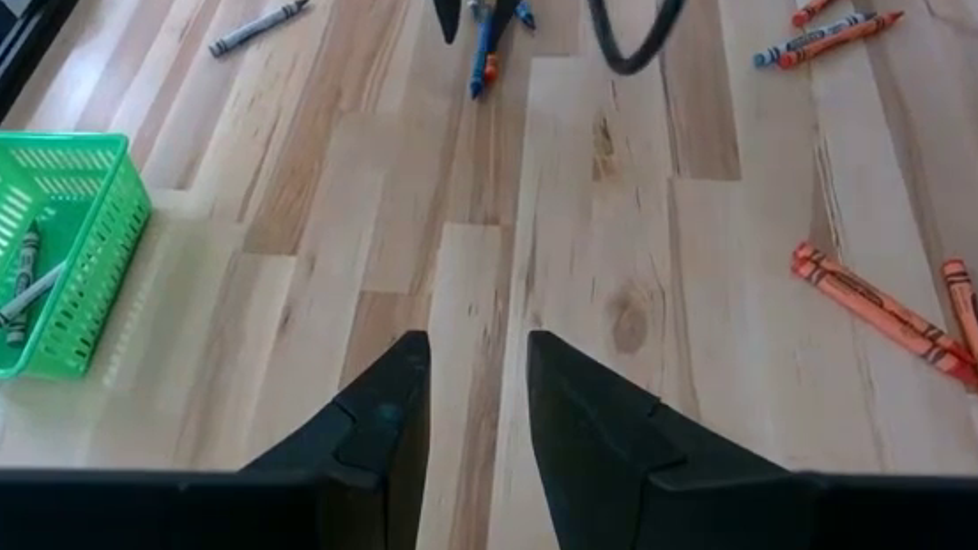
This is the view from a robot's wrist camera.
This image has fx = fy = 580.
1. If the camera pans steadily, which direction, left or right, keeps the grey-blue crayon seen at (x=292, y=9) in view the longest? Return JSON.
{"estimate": "left"}
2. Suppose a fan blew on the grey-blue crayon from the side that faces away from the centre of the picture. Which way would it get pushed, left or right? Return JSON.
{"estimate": "right"}
